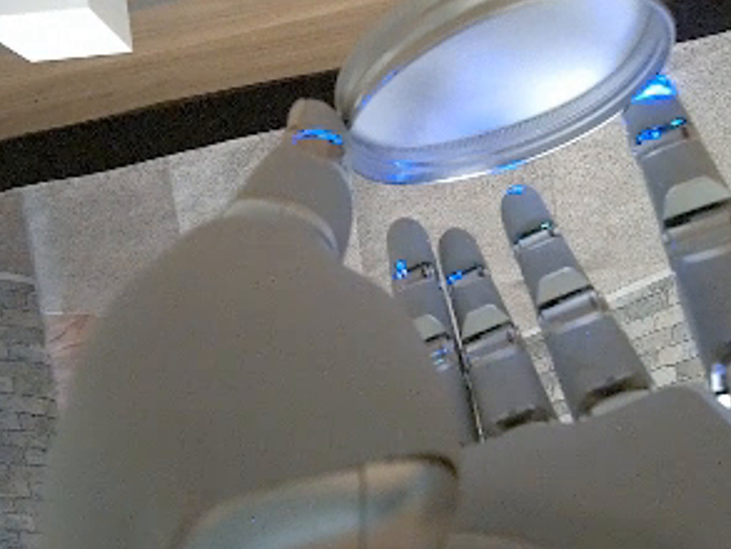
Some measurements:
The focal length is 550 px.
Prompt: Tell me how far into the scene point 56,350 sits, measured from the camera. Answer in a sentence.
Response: I'd say 766 mm.

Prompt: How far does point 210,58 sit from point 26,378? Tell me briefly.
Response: About 503 mm.

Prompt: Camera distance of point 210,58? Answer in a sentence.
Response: Point 210,58 sits about 590 mm away.

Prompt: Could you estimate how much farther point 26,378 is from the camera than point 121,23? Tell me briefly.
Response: Around 432 mm deeper.

